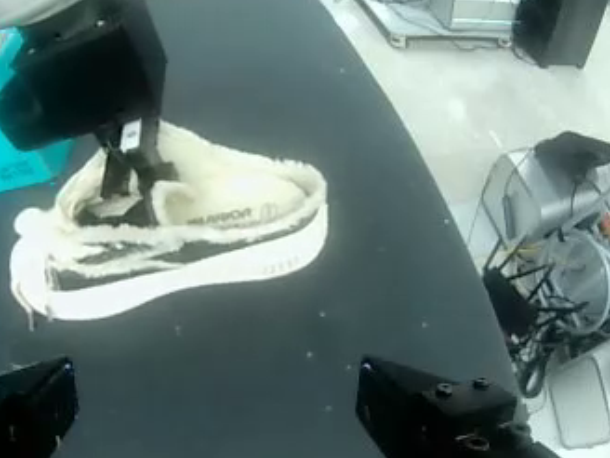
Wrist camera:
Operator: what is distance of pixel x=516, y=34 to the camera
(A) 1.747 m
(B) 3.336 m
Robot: A
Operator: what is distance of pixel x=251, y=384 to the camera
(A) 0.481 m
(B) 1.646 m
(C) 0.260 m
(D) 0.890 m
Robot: C
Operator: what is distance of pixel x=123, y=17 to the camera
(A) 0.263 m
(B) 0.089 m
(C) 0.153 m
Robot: C
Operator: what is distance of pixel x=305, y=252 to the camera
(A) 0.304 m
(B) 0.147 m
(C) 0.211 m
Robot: A
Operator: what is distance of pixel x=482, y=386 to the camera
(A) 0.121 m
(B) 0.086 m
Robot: B
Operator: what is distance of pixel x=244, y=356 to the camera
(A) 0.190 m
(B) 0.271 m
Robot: B
